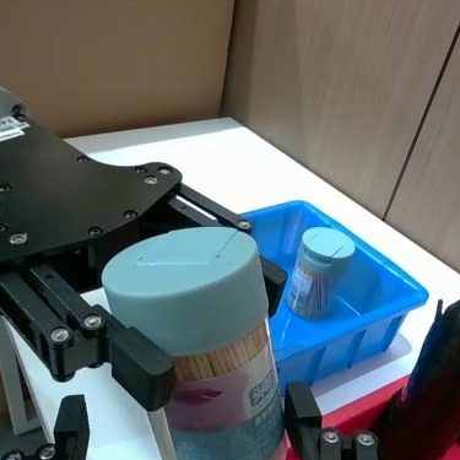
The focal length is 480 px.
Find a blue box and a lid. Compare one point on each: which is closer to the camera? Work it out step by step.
Blue box: at (377, 293), depth ≈ 46.1 cm
Lid: at (185, 287), depth ≈ 12.9 cm
Depths: 12.9 < 46.1
Closer to the camera: lid
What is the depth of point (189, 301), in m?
0.13
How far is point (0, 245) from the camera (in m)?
0.15
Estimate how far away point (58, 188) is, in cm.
18.0
